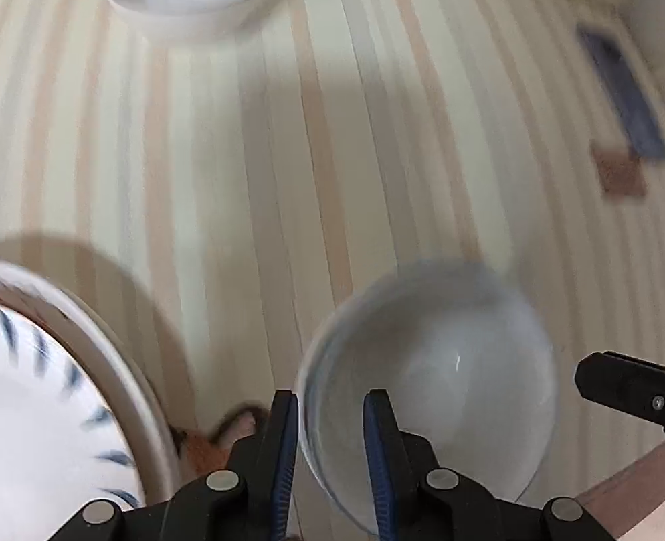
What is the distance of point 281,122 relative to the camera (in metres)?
0.23

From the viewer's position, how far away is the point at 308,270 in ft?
0.73

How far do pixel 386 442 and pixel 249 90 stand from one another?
0.22 m

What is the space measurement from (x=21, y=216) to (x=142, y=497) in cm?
17.7

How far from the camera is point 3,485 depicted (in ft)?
0.49

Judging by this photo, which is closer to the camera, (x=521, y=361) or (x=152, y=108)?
(x=521, y=361)

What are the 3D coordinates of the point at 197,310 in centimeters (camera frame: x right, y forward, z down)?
(-7.2, 20.8, 2.1)

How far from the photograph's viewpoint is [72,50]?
21.5 cm

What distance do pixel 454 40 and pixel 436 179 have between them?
0.425ft

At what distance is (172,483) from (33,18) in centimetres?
34.8

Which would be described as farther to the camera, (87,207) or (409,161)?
(409,161)

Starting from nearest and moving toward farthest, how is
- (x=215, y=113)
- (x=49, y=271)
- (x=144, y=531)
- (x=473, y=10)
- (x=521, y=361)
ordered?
(x=144, y=531) < (x=521, y=361) < (x=49, y=271) < (x=215, y=113) < (x=473, y=10)

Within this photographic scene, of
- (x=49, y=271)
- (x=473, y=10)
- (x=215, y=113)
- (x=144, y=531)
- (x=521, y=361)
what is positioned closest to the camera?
(x=144, y=531)

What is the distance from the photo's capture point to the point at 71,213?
0.661ft

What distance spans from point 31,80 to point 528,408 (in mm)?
348

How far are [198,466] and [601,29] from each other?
0.55 metres

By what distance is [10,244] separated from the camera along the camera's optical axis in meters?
0.19

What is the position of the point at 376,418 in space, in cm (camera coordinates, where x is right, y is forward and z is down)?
(1.1, 9.3, 3.5)

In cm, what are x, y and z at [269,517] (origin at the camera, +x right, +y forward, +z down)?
(-1.2, 6.5, 4.5)

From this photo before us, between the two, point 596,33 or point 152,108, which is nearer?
point 152,108

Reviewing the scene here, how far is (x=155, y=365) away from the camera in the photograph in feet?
0.66

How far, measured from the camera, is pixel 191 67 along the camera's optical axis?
22.9 cm

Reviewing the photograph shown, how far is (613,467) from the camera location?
9.62 inches
